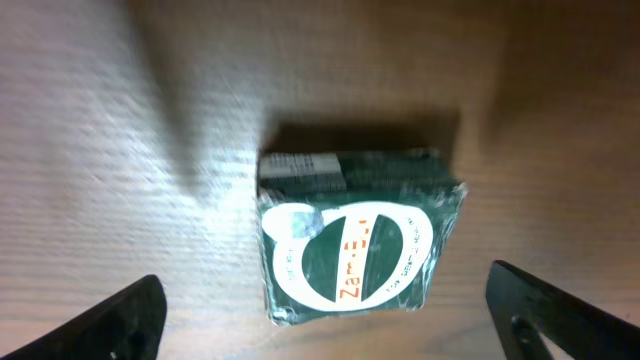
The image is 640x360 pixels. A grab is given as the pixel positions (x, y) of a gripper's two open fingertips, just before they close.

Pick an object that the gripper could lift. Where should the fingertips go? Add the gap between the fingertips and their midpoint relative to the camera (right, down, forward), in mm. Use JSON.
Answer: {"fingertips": [[224, 221], [462, 189]], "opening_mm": 88, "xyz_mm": [11, 10, 118]}

